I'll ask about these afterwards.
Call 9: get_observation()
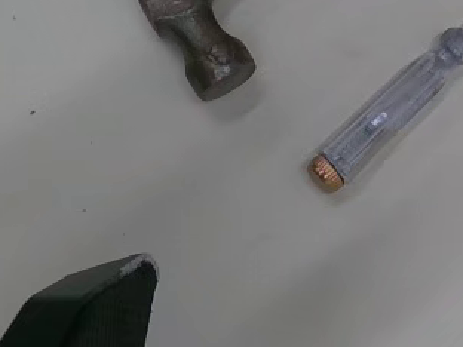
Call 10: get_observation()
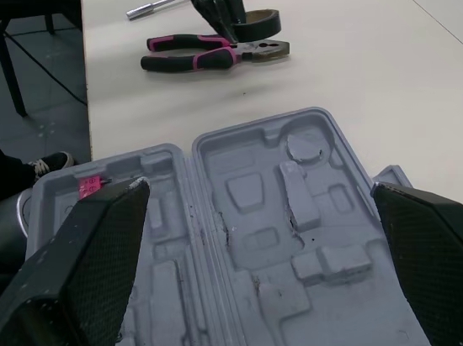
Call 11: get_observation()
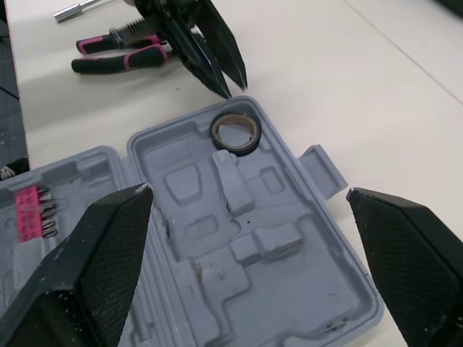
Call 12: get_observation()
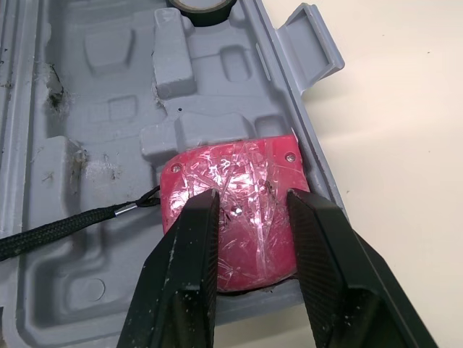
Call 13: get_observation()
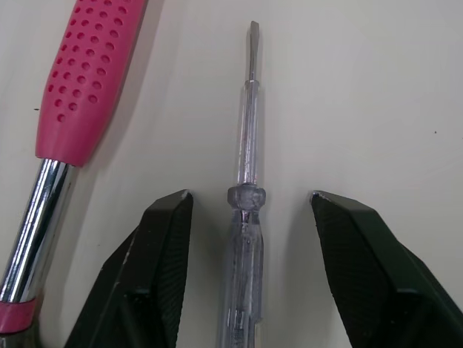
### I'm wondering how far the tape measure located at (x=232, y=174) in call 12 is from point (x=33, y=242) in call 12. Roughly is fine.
It comes to 0.07 meters.

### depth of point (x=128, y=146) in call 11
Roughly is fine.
It's about 0.23 meters away.

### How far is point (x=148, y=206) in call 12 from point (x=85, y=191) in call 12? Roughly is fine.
It's about 0.03 meters.

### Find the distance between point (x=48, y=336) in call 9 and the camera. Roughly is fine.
Close to 0.07 meters.

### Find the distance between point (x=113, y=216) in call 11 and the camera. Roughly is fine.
It's about 0.07 meters away.

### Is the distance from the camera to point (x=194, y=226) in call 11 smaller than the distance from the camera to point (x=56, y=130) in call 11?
yep

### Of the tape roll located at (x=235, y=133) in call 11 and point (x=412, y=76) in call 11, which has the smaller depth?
That's the tape roll located at (x=235, y=133) in call 11.

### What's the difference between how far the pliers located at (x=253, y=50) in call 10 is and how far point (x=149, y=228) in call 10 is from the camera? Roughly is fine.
That's about 0.09 meters.

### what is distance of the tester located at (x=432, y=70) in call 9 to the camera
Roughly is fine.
Looks like 0.20 meters.

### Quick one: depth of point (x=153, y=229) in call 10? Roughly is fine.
Estimated at 0.24 meters.

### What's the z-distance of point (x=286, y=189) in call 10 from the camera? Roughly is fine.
Close to 0.24 meters.

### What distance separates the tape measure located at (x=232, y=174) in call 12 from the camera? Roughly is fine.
Around 0.11 meters.

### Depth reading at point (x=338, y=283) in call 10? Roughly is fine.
Looks like 0.21 meters.

